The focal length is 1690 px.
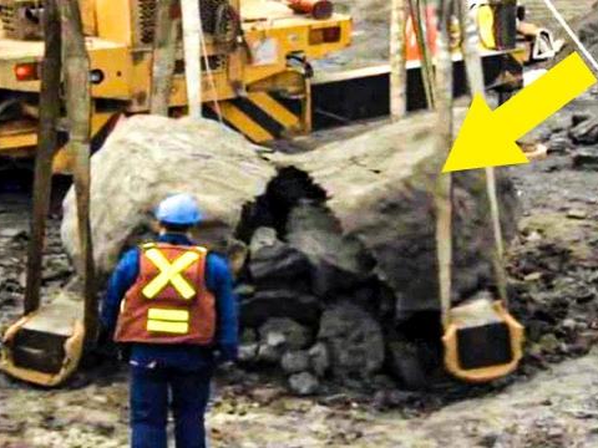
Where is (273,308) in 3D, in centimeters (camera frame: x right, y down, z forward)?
(-13, 43, 857)

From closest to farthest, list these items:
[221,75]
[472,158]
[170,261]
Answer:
[170,261] < [472,158] < [221,75]

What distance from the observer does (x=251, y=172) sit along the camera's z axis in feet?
29.3

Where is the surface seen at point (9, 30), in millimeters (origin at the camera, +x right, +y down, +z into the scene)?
(-1984, -1327, 11527)

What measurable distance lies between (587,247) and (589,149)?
3176 mm

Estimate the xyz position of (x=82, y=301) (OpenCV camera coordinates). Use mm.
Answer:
(-1097, 395, 8543)

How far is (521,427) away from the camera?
24.6 feet

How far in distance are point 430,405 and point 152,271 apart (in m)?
2.01

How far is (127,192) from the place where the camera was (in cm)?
866

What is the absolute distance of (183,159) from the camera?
28.9ft

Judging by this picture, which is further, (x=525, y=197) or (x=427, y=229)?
(x=525, y=197)

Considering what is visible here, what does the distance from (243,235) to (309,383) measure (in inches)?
35.4

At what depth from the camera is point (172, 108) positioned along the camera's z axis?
11.5 metres

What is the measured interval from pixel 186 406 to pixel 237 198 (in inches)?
68.5

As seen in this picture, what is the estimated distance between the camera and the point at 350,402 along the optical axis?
323 inches

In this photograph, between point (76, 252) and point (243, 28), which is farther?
point (243, 28)

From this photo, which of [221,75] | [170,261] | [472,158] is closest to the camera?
[170,261]

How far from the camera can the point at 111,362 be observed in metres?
8.58

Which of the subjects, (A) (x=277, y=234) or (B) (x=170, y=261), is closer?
(B) (x=170, y=261)

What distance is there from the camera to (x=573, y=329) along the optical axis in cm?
898

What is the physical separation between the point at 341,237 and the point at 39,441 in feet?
6.35

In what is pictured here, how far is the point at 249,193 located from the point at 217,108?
3233mm

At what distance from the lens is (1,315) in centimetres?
938
